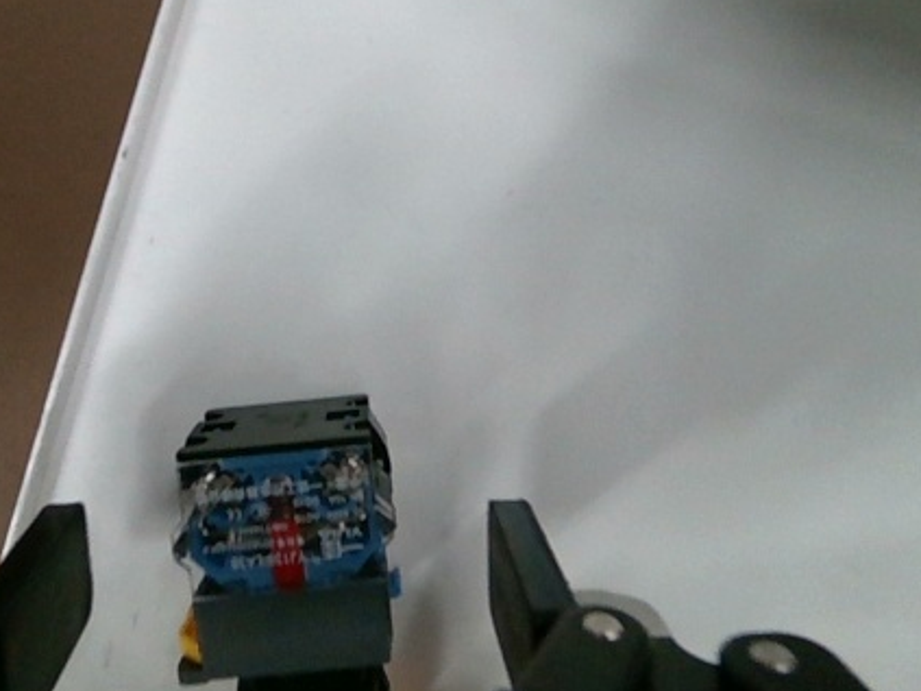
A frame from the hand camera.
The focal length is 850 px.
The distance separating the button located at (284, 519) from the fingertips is 0.027 meters.
